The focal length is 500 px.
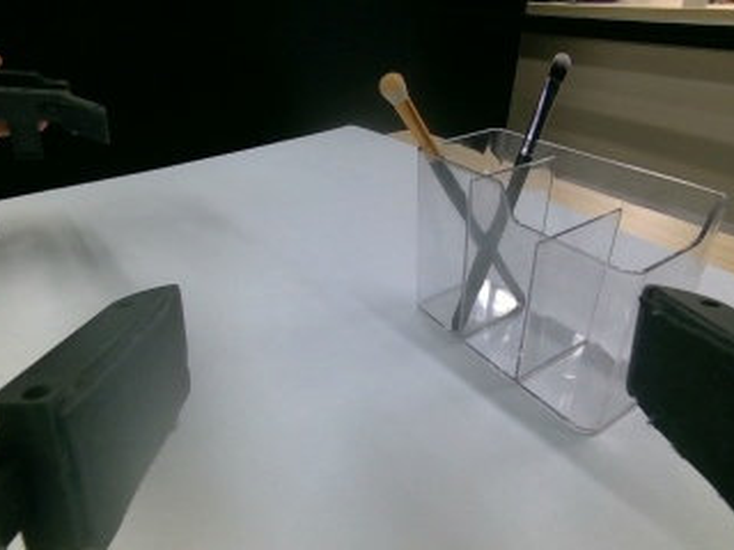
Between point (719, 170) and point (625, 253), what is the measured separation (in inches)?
52.20

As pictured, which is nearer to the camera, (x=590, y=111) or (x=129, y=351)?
(x=129, y=351)

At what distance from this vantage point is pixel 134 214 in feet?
1.465

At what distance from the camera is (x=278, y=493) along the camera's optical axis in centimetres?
20.2

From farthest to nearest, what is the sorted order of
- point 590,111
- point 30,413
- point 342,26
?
point 590,111, point 342,26, point 30,413

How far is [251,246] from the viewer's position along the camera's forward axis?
0.385 meters

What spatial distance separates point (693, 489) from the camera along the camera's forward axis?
0.196 metres

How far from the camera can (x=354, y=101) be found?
1144mm

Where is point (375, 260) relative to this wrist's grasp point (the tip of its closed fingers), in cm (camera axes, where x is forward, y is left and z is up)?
(24.7, 0.2, 1.7)

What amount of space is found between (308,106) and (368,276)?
33.29 inches

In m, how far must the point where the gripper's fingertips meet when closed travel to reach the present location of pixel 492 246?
0.129

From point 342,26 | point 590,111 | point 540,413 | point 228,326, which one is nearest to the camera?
point 540,413

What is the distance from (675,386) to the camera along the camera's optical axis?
8.0cm

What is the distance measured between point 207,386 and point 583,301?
18.4 centimetres

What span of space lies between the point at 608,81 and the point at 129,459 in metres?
1.641

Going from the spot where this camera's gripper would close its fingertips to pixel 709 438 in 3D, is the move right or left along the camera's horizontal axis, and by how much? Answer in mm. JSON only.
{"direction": "right", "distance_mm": 43}

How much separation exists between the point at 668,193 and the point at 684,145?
135.7 centimetres

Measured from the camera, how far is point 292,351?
0.909ft

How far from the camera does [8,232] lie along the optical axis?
1.388 ft

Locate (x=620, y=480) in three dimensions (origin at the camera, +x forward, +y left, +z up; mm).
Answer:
(201, -102, -83)

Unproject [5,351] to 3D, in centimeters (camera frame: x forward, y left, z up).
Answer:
(28.6, 20.9, -4.4)

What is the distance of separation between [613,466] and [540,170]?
13.9 centimetres

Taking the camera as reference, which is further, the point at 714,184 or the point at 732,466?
the point at 714,184

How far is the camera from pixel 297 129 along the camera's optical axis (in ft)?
3.606

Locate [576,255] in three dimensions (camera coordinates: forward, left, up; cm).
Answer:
(19.0, -8.0, 0.8)

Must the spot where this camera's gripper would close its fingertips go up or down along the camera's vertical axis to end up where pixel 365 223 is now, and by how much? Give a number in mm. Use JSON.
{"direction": "up", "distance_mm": 49}

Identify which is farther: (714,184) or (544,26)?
(714,184)
